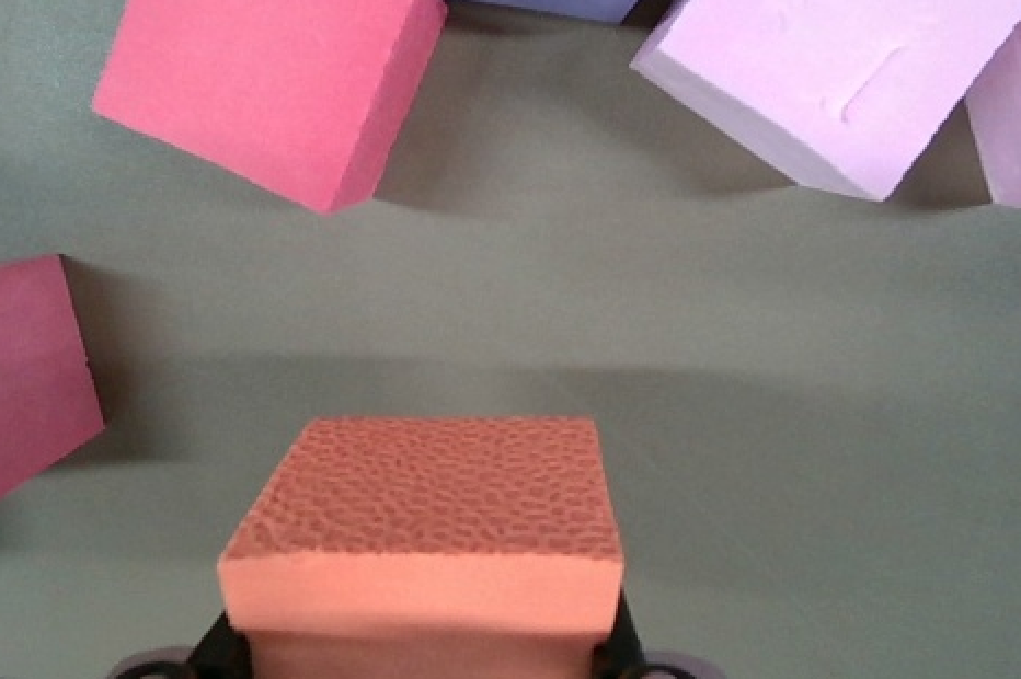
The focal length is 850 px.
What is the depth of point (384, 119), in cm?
21.7
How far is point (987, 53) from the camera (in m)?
0.18
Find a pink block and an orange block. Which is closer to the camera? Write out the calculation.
Pink block: at (272, 44), depth ≈ 19.2 cm
Orange block: at (419, 574), depth ≈ 12.9 cm
Depths: 12.9 < 19.2
Closer to the camera: orange block
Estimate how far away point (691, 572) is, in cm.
27.9
